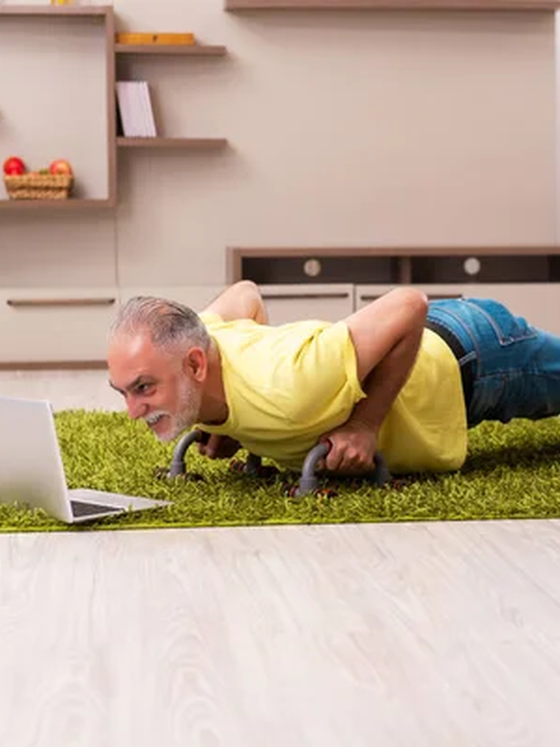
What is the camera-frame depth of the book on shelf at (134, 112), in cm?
583.2
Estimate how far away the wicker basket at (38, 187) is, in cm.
582.0
